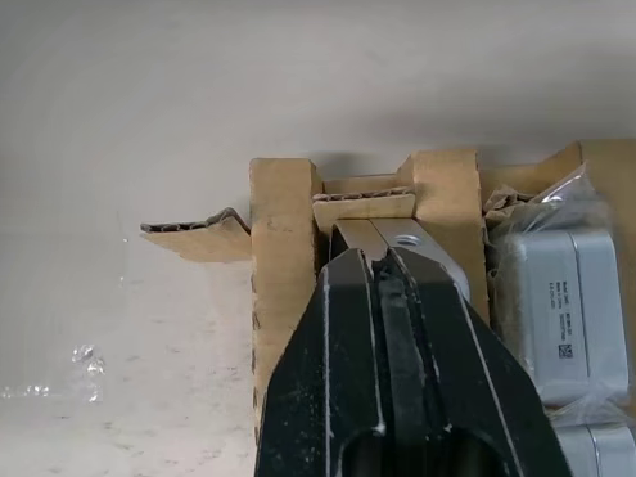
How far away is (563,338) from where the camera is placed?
0.384ft

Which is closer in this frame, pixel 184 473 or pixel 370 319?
pixel 370 319

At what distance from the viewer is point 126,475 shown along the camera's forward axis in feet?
0.533

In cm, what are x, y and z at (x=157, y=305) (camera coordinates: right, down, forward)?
(-5.2, 2.2, 16.5)

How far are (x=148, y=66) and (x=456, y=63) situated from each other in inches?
4.07

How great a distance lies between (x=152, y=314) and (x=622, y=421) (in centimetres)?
13.4

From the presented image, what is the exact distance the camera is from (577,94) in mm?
159

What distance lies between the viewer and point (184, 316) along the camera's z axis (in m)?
0.164

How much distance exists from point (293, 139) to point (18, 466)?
139 millimetres

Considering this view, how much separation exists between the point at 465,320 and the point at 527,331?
60 millimetres

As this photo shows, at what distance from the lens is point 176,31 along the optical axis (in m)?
0.172

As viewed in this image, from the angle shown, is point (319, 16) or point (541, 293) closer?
point (541, 293)

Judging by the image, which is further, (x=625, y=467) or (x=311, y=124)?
(x=311, y=124)

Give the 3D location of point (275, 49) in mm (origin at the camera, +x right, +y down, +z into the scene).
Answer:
(-14, -64, 169)

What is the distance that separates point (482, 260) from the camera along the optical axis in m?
0.131

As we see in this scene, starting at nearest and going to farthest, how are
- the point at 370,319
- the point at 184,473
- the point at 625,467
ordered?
the point at 370,319 < the point at 625,467 < the point at 184,473

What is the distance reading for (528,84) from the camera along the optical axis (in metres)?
0.161

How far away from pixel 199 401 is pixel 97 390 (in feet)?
0.113

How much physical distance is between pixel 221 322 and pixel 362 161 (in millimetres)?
69

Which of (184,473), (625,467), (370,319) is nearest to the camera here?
(370,319)

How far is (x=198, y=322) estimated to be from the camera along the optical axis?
163mm

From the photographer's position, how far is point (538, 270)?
0.119 m

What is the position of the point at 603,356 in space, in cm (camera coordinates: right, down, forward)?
(6.6, 2.7, 11.6)
